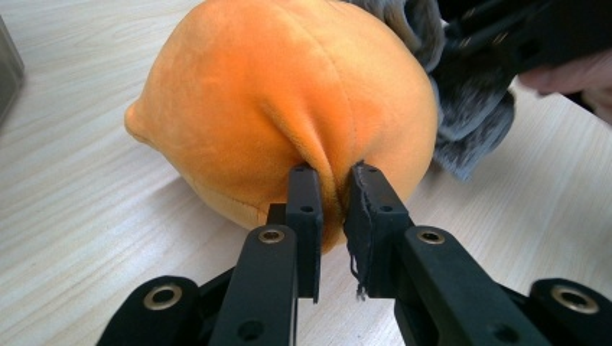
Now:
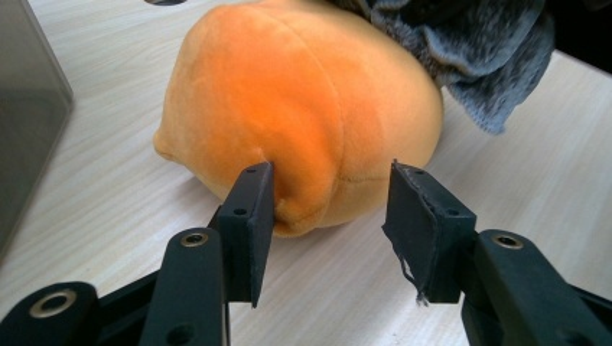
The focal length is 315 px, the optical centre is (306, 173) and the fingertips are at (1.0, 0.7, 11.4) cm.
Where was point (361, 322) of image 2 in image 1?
[327, 323]
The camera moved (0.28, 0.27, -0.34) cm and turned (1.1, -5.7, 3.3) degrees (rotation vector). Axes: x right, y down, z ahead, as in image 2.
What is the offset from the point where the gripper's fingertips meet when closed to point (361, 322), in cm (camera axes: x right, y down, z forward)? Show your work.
Same point in image 1: (327, 323)
Lens distortion: small
Corrected for the turn = (327, 323) rotated by (-1.1, 5.7, -3.3) degrees = (368, 330)
Parallax in y = 330 - 322 = 8 px, too small to triangulate
Estimated depth ≈ 15.6 cm
Right of the camera = (x - centre x) * depth / focal length = (361 - 306) * 15.6 / 315 = 2.7 cm
Down from the camera = (y - centre y) * depth / focal length = (322 - 173) * 15.6 / 315 = 7.4 cm
From the fingertips = (right, down, depth) - fingertips = (2.7, 7.4, 15.6) - (1.0, 0.7, 11.4) = (1.7, 6.7, 4.2) cm
Between the fingers? no
